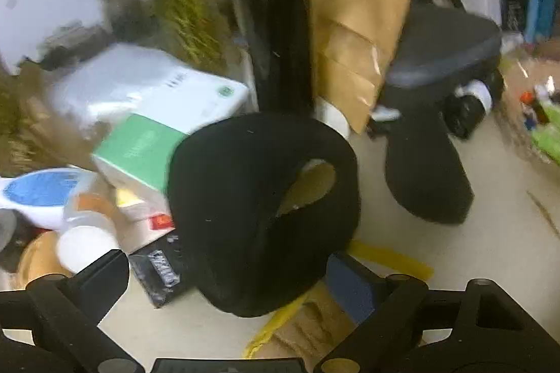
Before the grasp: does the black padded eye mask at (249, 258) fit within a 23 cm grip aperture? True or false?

true

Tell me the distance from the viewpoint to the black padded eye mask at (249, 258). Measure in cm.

Estimated at 21.0 cm.

